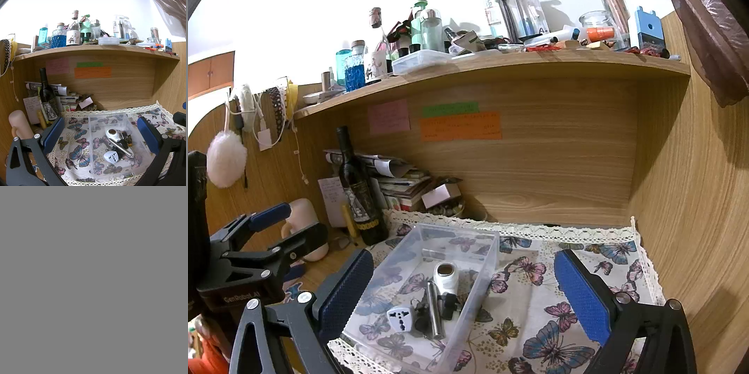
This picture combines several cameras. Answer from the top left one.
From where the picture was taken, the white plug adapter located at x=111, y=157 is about 20.3 cm away.
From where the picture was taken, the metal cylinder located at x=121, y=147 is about 24.2 cm away.
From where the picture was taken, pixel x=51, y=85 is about 36.2 cm away.
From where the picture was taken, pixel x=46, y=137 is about 6.7 cm away.
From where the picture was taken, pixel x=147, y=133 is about 7.1 cm away.
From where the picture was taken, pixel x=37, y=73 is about 46.4 cm away.
